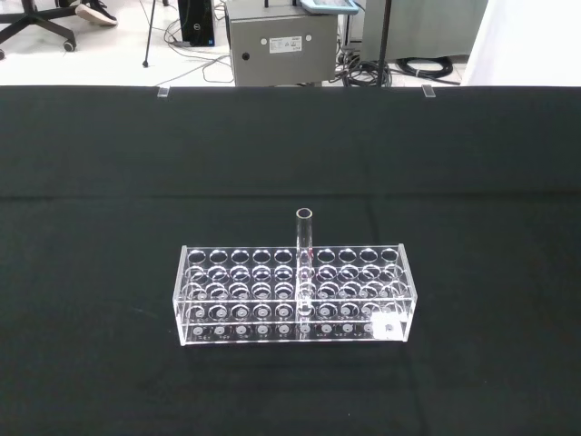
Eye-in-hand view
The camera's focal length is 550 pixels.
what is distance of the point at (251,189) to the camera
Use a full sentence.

The point at (251,189) is at a depth of 817 mm.

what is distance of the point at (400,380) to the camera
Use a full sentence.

The point at (400,380) is at a depth of 576 mm.

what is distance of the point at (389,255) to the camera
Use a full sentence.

The point at (389,255) is at a depth of 624 mm.

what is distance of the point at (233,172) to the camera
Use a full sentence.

The point at (233,172) is at a depth of 849 mm.

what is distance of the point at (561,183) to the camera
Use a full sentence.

The point at (561,183) is at a depth of 846 mm.

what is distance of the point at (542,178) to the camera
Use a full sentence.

The point at (542,178) is at a depth of 853 mm.

